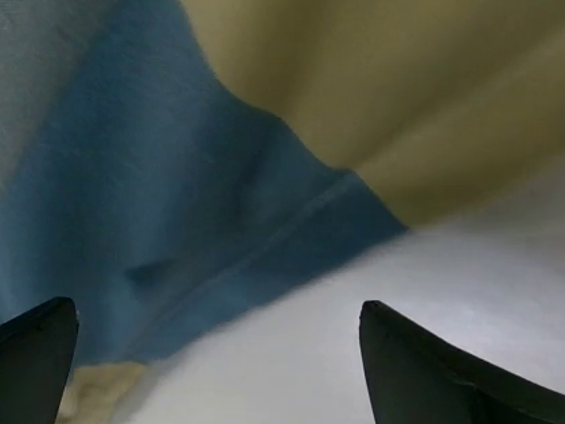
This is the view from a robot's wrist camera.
Q1. pixel [505, 343] or pixel [261, 420] nearer to camera
Reply in plain English.
A1. pixel [505, 343]

Q2. What's the depth of pixel [398, 395] in this frame? Reply in plain English.
A2. Maybe 11.5 cm.

Q3. Tell me how far into the scene pixel [478, 376] sits, measured from the camera. Reply in plain English.
A3. 9.1 cm from the camera.

Q4. Pixel [45, 358] — depth? Reply in plain English.
A4. Maybe 11.9 cm.

Q5. How far is it from pixel [217, 382] over to pixel [478, 376]? Reply in plain English.
A5. Close to 18.9 cm.

Q6. What's the camera's distance to pixel [558, 376]? Reply in plain English.
A6. It's 16.3 cm away.

Q7. I'm wondering how far pixel [261, 420] is from pixel [45, 358]. Reply in plain English.
A7. Straight line: 15.1 cm.

Q8. I'd like the distance from the camera to pixel [217, 382]. Reply in plain English.
A8. Its depth is about 25.9 cm.

